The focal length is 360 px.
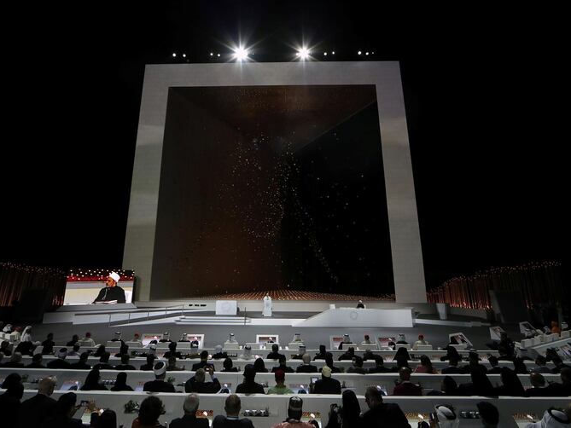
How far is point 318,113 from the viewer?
2170 centimetres

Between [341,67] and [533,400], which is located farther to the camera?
[341,67]

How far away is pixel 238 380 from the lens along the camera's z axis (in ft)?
14.4

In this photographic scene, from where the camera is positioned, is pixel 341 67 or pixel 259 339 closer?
pixel 259 339

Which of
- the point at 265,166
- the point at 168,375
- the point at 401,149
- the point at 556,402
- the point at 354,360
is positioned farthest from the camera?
the point at 265,166

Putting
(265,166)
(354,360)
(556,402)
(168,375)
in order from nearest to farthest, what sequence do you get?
(556,402)
(168,375)
(354,360)
(265,166)

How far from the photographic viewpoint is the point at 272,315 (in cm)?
1399

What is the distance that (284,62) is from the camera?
20143 millimetres

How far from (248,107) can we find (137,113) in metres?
6.48

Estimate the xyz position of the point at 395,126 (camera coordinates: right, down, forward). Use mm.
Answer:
(5833, -4668, 19685)

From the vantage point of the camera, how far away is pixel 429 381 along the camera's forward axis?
4239 mm

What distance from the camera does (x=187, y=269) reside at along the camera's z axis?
19341mm

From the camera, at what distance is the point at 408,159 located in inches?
753

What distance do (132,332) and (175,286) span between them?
8.13 metres

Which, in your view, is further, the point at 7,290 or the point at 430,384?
the point at 7,290

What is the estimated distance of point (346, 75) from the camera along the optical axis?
20140 millimetres

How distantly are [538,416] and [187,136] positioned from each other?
19947 mm

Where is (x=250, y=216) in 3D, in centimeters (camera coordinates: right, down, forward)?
(-226, 18, 2314)

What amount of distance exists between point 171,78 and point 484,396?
20517 millimetres

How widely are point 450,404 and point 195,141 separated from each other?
19.8 m

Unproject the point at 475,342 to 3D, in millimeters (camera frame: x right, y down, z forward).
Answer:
(4933, 3338, 9718)

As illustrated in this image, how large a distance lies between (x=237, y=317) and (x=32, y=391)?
29.5ft

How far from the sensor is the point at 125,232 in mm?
19787
